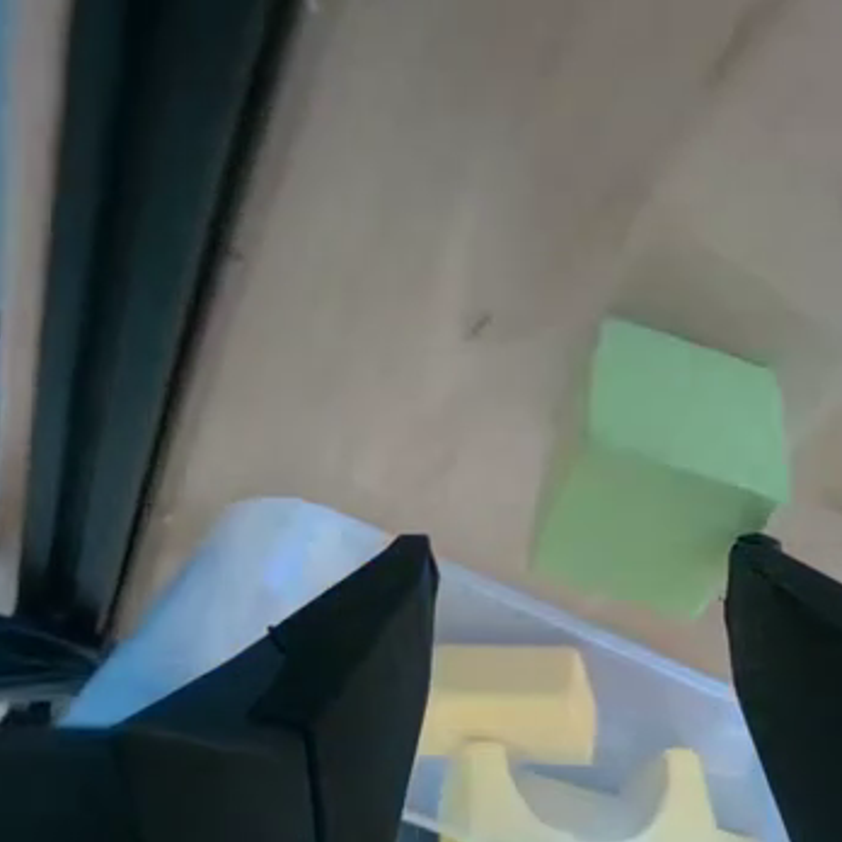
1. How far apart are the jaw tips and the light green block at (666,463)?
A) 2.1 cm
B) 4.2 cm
A
